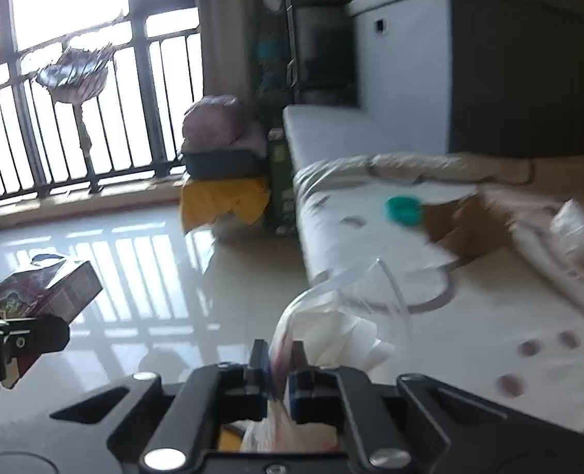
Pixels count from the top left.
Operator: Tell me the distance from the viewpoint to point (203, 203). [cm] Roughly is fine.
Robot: 145
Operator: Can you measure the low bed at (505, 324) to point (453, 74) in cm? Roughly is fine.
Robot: 41
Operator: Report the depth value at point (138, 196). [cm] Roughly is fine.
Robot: 203
